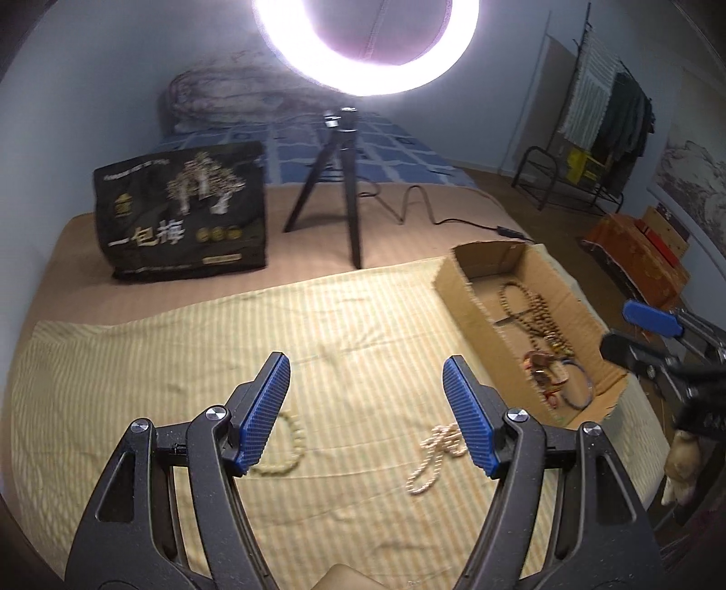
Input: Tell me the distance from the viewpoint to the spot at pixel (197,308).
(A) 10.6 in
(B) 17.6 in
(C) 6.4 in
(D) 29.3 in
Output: (A)
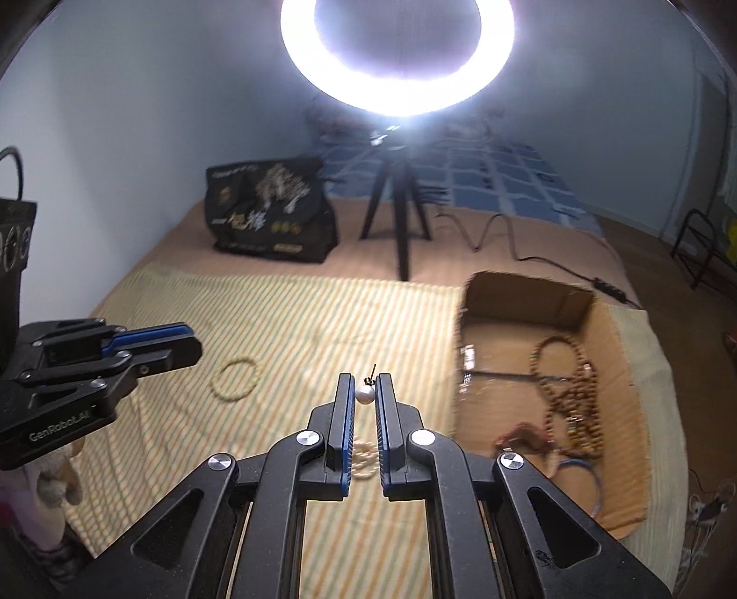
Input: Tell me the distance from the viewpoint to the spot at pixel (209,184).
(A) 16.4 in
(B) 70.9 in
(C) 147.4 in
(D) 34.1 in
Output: (A)
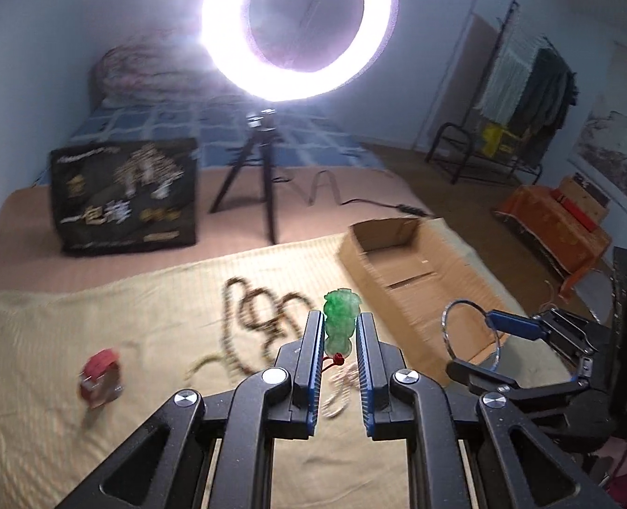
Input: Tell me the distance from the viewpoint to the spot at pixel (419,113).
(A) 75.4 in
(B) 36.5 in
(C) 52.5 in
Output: (A)
